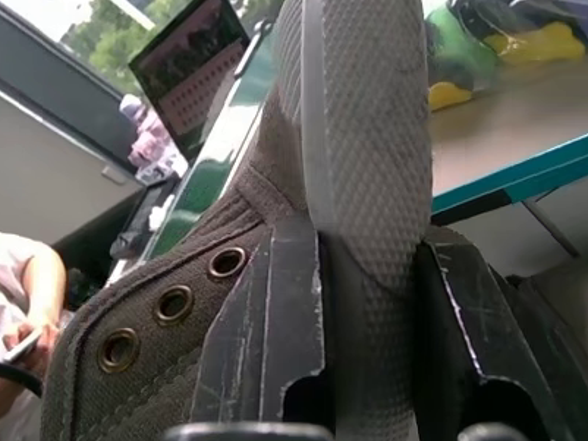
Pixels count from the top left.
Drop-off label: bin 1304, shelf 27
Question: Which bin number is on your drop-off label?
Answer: The label gives bin 1304.

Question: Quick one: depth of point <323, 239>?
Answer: 3.2 inches.

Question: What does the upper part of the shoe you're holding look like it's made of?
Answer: It looks like a woven fabric such as canvas, with metal eyelets.

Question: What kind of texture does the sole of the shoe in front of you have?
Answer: A fine raised diamond-like pattern

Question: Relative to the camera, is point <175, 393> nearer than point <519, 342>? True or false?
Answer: False.

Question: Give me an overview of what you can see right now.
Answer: A brown shoe with a grey rubber sole is between the dark jaws of my gripper, very close to the camera. Behind it are a teal-edged table with colourful items on it, a dark screen-like panel and a window with greenery outside. At the left edge, part of a person is visible, holding something in their hand.

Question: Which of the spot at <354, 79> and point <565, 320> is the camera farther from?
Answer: Point <565, 320>.

